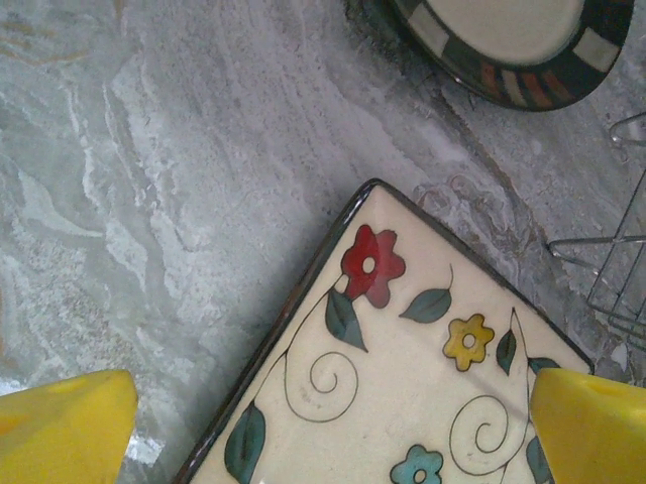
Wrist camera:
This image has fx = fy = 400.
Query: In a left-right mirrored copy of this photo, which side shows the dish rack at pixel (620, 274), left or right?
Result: Left
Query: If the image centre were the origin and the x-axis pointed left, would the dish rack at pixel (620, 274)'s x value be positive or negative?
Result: Negative
